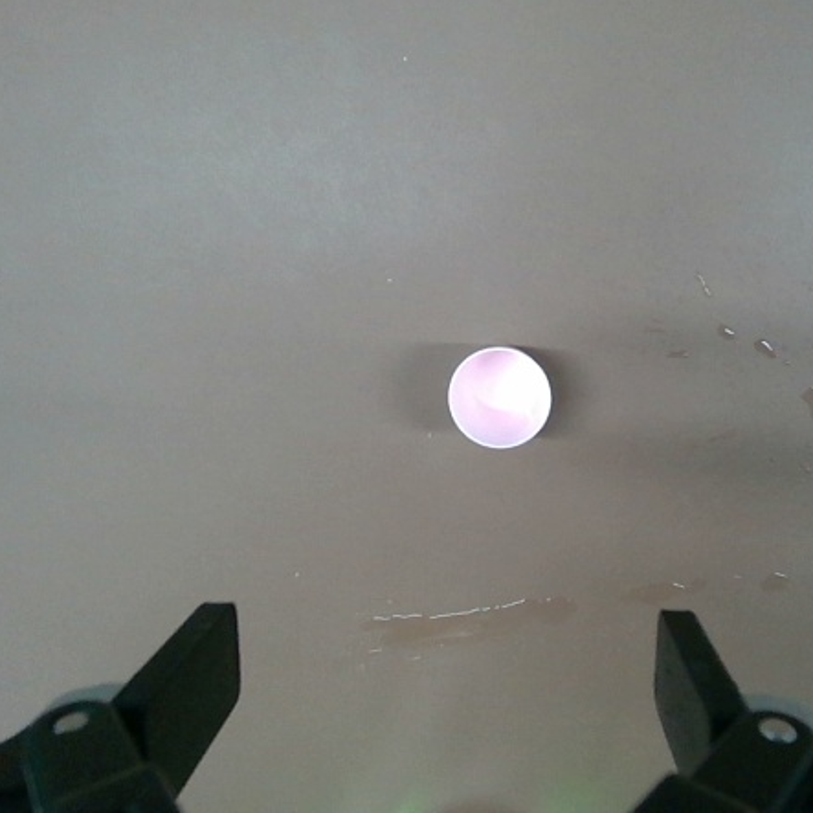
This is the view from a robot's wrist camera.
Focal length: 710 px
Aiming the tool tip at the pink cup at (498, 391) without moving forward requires 1.3 cm to the right and 1.5 cm up.
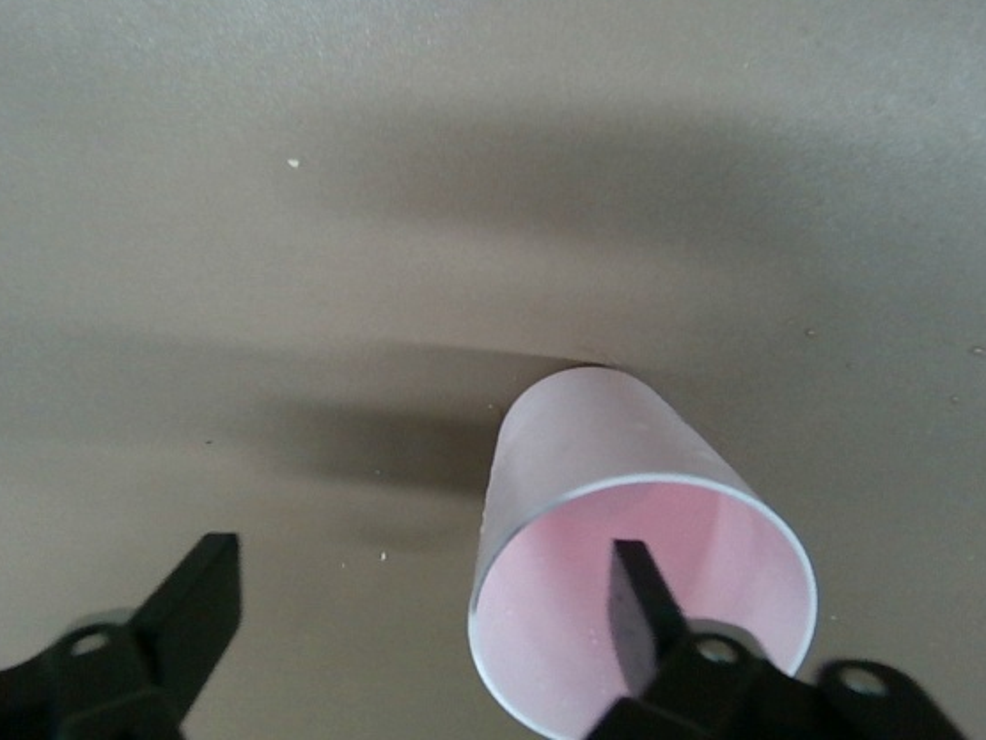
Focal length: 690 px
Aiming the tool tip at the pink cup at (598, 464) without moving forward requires 3.8 cm to the right and 3.3 cm up.
